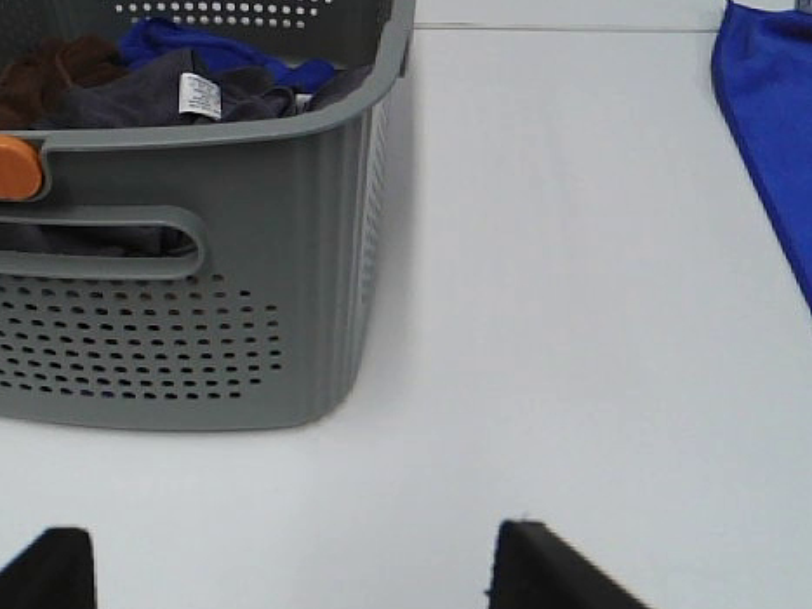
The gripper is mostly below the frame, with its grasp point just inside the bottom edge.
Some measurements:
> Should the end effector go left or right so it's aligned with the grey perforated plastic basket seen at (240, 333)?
Left.
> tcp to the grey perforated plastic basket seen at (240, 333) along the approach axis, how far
About 0.25m.
